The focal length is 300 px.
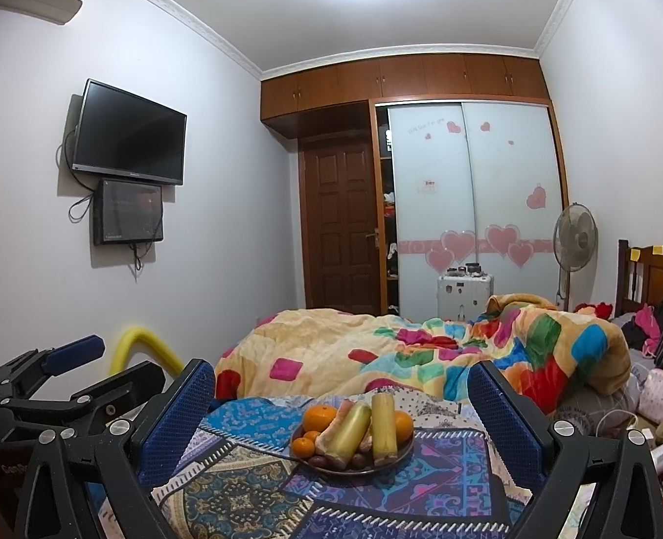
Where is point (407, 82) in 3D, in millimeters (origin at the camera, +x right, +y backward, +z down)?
(605, -2079, -1533)

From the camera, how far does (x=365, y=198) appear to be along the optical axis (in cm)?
288.4

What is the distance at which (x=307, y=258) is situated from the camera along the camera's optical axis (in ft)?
10.291

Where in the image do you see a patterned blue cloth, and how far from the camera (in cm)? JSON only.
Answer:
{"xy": [251, 494], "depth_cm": 31.1}

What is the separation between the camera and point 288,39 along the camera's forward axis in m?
1.910

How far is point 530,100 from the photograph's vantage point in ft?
5.837

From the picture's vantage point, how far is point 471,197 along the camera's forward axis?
2074mm

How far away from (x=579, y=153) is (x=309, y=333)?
215.3cm

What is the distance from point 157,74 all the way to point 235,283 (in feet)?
5.124

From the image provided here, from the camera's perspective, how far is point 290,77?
2.372 meters

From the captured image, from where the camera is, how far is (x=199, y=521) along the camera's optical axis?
0.801 feet

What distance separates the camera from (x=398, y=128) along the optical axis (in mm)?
2206

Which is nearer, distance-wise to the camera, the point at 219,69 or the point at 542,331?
the point at 542,331

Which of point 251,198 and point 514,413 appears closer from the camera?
point 514,413

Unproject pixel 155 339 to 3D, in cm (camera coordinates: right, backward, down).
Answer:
(-89.6, -132.1, 34.8)

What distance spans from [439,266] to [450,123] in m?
1.142

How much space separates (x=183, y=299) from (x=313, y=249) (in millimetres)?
1680

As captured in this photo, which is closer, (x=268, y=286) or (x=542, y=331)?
(x=542, y=331)
